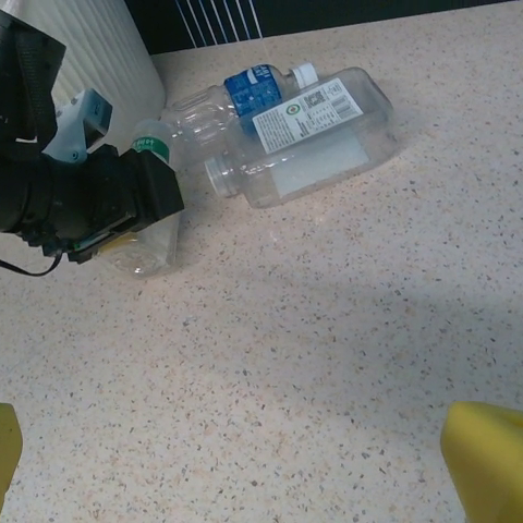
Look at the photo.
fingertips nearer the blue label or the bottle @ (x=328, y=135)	the bottle
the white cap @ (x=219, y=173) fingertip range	31.1 centimetres
